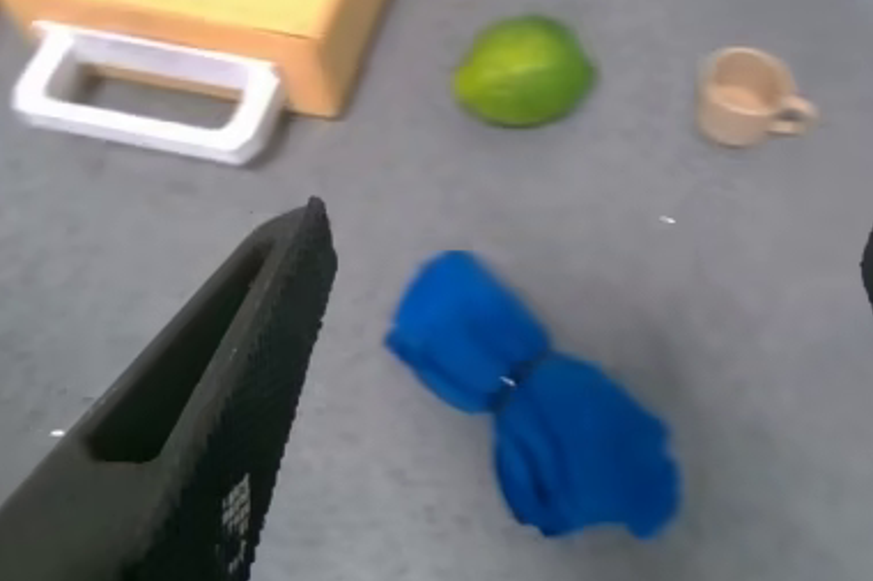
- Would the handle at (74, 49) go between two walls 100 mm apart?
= yep
